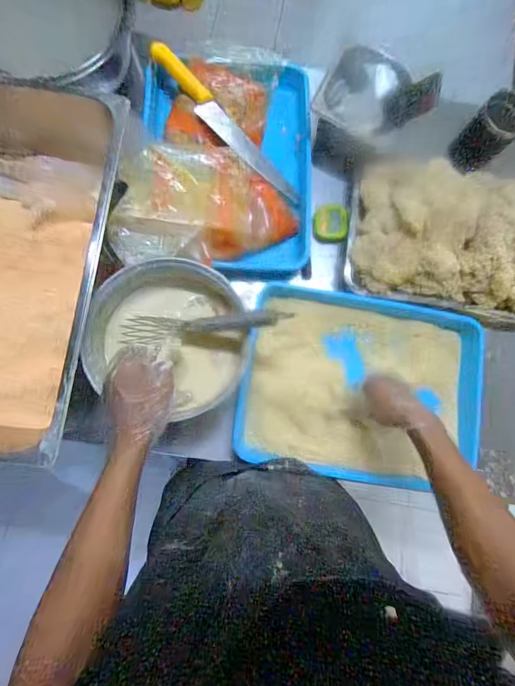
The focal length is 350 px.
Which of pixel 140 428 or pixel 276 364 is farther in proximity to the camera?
pixel 276 364

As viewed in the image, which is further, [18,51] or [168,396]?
[18,51]

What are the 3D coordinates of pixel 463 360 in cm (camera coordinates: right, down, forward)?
(37.1, 3.1, 63.9)

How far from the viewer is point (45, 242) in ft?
1.948

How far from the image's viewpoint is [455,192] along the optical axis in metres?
0.580

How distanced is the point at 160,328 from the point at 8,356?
0.255 m

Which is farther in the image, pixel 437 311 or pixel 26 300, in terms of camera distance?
pixel 437 311

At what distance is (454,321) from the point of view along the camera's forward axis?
25.08 inches

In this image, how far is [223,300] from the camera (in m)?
0.540

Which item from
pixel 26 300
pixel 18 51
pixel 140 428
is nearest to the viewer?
pixel 140 428

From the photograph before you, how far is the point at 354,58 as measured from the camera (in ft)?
2.078

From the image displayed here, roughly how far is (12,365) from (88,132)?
0.496m

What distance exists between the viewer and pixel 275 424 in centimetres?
60.5

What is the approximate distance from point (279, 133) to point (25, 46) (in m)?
0.484

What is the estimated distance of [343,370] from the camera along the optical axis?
61.6 centimetres

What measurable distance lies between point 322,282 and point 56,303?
458 millimetres

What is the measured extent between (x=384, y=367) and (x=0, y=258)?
2.226 ft

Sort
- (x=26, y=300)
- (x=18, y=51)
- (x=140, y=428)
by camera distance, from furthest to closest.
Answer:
(x=18, y=51), (x=26, y=300), (x=140, y=428)

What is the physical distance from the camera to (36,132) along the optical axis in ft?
2.198

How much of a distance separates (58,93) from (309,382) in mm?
720

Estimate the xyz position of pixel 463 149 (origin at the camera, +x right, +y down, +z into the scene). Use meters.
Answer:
(0.377, -0.354, 0.647)

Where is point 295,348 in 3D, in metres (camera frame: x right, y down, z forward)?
(0.067, 0.011, 0.622)

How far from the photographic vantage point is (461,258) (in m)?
0.601
